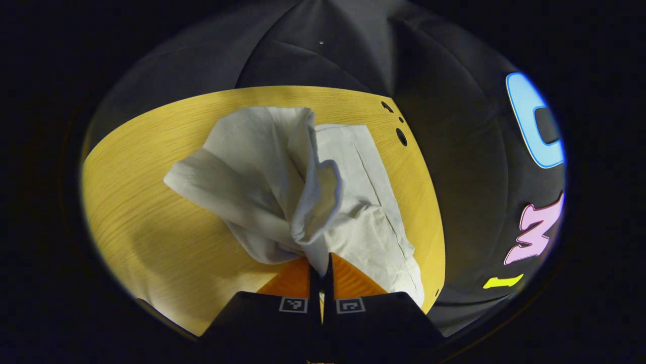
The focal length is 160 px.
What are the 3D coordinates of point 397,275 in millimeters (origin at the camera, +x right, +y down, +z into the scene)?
(121, 166, 200)

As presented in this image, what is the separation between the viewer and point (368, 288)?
0.070 metres

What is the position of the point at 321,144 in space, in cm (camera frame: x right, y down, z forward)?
(-0.1, -4.6, 16.1)

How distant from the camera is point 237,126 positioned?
103mm

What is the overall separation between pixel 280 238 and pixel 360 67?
51.7cm

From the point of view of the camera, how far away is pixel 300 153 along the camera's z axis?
13.0cm

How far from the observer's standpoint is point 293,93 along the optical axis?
6.17 inches

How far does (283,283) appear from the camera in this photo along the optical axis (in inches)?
2.89

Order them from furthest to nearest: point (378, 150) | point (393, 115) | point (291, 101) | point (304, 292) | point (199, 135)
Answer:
point (393, 115) → point (378, 150) → point (291, 101) → point (199, 135) → point (304, 292)

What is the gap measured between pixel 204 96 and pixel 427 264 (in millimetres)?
558

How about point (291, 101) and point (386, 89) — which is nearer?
point (291, 101)

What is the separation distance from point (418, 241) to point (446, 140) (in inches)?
12.76

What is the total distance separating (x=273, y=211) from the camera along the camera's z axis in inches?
4.32

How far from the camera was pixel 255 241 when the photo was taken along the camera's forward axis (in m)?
0.102

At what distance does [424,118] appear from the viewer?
367 millimetres

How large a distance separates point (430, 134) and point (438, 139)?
0.031 metres

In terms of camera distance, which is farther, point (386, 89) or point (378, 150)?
point (386, 89)
